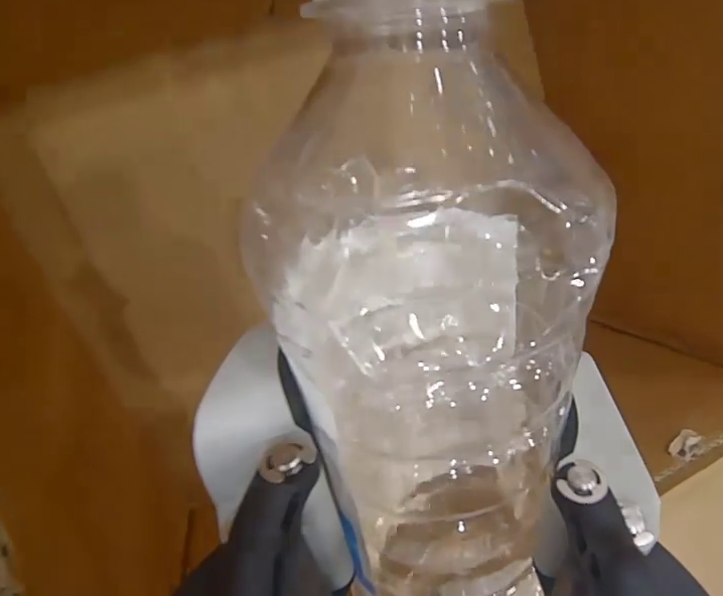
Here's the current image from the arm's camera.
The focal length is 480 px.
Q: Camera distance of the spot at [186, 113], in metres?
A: roughly 0.257 m
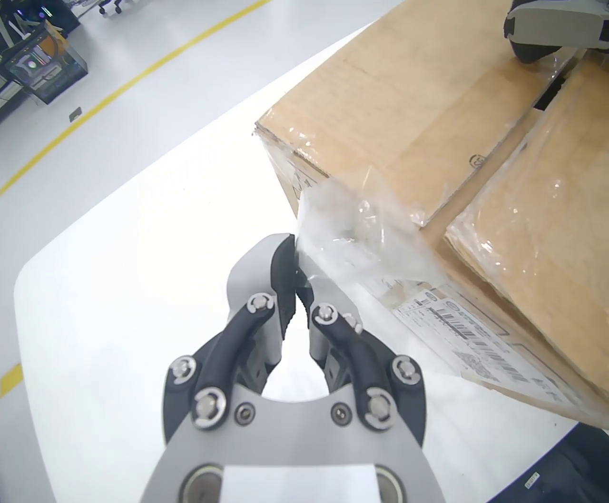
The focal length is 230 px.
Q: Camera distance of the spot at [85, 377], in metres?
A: roughly 0.287 m
